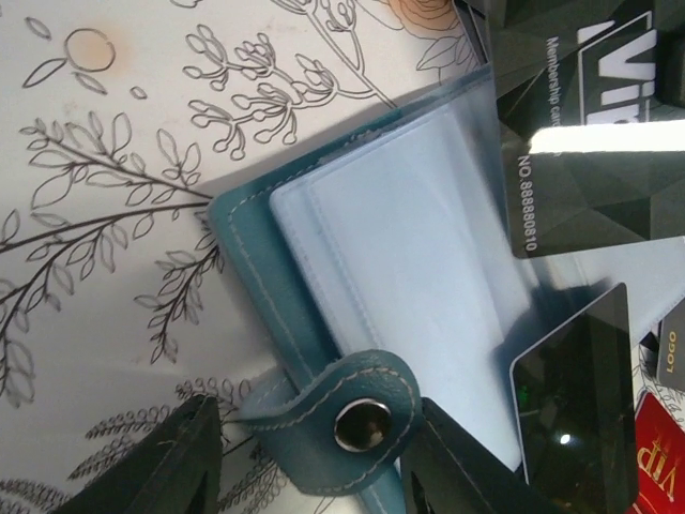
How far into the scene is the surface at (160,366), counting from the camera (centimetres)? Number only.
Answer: 9.2
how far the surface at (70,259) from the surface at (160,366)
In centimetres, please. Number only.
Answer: 2.8
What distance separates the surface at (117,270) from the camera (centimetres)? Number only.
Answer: 8.9
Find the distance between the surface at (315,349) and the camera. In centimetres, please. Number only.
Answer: 10.1
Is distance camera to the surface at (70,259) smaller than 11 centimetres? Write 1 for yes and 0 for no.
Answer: 1
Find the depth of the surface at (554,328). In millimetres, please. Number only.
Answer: 138
